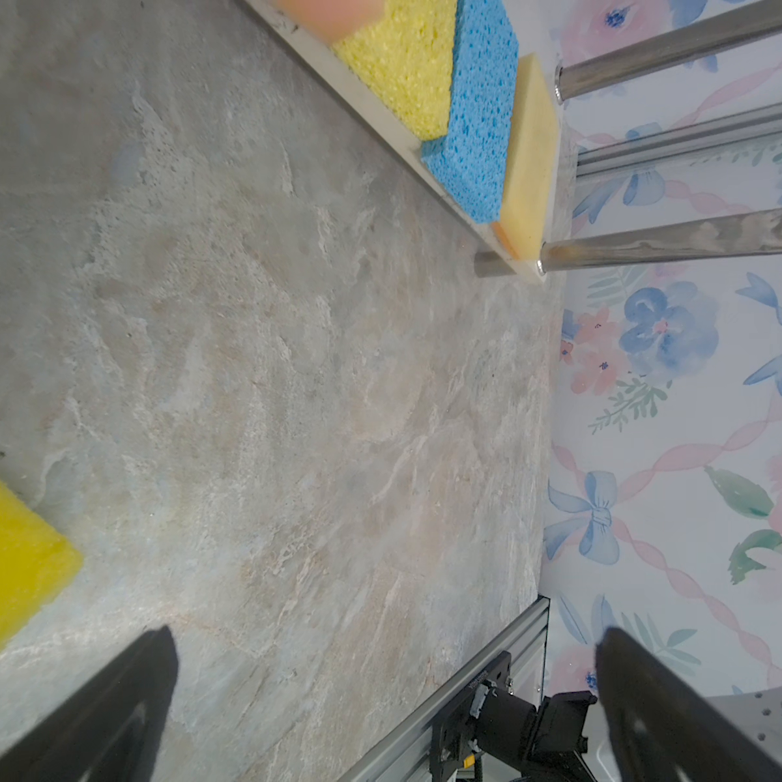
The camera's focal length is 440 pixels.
Tell me how far the end effector's fingertips are from the pale yellow sponge at (396, 53). In mm, please. No need to be exact. Return JSON.

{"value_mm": 219}

